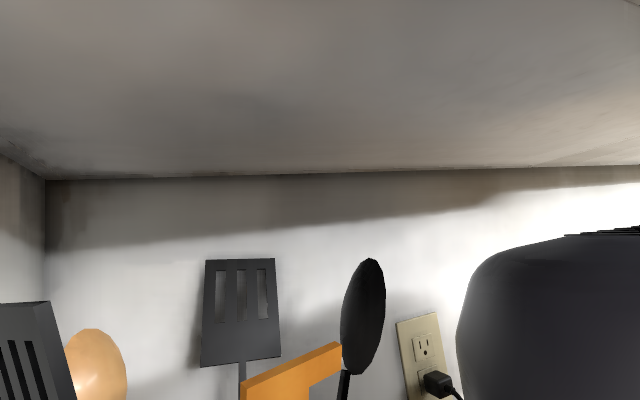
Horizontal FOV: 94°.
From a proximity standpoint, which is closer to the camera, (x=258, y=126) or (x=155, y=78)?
(x=155, y=78)

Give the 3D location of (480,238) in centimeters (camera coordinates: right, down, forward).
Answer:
(26.6, 6.4, 49.3)

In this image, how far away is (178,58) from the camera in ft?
0.459

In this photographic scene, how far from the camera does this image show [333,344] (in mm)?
142

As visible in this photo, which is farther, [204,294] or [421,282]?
[421,282]

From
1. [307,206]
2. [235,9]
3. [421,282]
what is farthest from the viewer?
[421,282]

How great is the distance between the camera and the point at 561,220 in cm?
59.1

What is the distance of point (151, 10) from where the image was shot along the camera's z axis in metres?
0.112

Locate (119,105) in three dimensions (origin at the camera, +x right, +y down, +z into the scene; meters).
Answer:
(-0.116, -0.055, 0.172)

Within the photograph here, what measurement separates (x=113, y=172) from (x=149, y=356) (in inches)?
7.09

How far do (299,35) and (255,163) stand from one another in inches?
7.61

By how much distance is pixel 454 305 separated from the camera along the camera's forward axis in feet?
1.459

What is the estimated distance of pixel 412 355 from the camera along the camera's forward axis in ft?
1.294

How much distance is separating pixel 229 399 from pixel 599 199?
82.5cm

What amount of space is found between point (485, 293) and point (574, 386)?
3.21 inches

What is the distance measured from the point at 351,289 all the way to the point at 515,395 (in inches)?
5.63

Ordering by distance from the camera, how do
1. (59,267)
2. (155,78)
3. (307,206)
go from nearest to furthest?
1. (155,78)
2. (59,267)
3. (307,206)

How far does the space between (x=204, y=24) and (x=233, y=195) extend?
24.2cm

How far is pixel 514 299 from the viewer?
0.156m

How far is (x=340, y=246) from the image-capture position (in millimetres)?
390

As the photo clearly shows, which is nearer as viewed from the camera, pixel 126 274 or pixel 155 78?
pixel 155 78

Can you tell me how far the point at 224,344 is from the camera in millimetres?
283

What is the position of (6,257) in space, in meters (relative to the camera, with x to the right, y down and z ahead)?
(-0.226, 0.041, 0.215)
